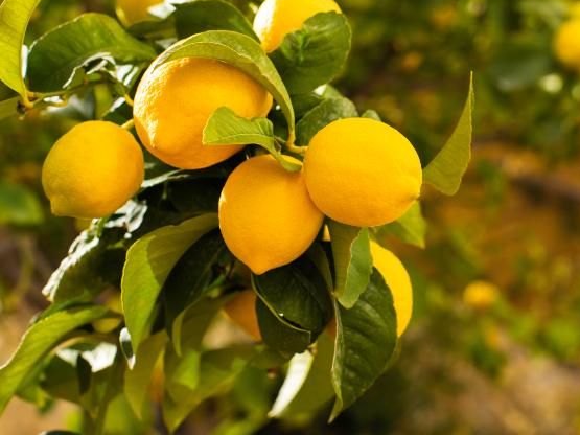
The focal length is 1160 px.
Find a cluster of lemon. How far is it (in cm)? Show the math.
Pixel: (259, 184)
Opposite edges: (65, 134), (419, 190)
Apparent size = √((419 - 65)² + (190 - 134)²) = 358 px
Real size ≈ 18.2 cm
Depth = focal length × real size / apparent size = 1160 × 18.2 / 358 = 59.0 cm
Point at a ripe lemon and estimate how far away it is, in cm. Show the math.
Pixel: (191, 108)
Opposite edges: (137, 133), (255, 81)
Apparent size = √((255 - 137)² + (133 - 81)²) = 129 px
Real size ≈ 6.5 cm
Depth = focal length × real size / apparent size = 1160 × 6.5 / 129 = 58.4 cm
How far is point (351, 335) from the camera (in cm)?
61.6
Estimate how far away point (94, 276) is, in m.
0.67
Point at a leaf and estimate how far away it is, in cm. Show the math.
Pixel: (363, 343)
Opposite edges: (333, 418), (379, 273)
Apparent size = √((379 - 333)² + (418 - 273)²) = 152 px
Real size ≈ 8.1 cm
Depth = focal length × real size / apparent size = 1160 × 8.1 / 152 = 61.8 cm
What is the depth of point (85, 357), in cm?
71.3
